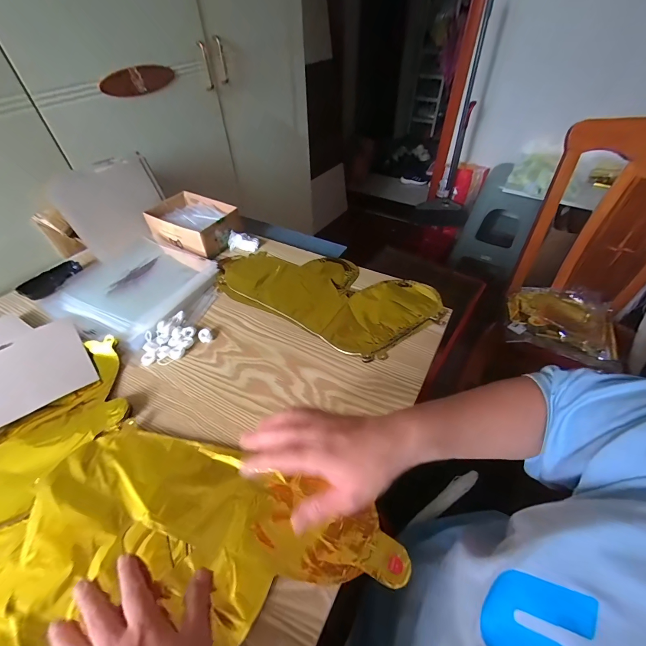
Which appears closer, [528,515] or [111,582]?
[528,515]

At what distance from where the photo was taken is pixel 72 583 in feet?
1.016

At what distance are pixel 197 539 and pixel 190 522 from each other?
0.77 inches

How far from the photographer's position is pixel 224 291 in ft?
2.037

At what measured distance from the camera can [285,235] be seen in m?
0.798

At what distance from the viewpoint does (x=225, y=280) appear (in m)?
0.640

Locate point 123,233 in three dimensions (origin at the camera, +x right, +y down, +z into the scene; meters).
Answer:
(-0.457, -0.205, 0.713)

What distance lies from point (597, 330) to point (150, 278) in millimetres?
1126

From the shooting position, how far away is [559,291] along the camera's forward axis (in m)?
0.958

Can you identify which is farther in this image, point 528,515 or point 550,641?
point 528,515

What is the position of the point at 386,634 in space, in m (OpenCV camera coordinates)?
(0.073, 0.359, 0.360)

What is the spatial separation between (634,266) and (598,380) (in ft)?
2.889

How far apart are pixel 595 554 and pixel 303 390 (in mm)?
337

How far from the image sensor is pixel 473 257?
202.8cm

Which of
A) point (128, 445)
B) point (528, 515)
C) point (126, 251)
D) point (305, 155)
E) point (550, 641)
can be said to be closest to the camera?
point (550, 641)

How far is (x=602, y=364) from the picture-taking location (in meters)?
0.812

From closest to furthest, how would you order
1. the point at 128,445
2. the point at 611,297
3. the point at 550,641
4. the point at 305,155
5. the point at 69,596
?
the point at 550,641 → the point at 69,596 → the point at 128,445 → the point at 611,297 → the point at 305,155

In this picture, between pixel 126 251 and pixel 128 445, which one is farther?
pixel 126 251

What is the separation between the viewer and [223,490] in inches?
14.52

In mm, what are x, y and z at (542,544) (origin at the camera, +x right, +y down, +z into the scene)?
(151, 152, 214)

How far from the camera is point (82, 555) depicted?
1.076ft

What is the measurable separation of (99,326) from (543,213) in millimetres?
1186

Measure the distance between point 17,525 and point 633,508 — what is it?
0.570 meters
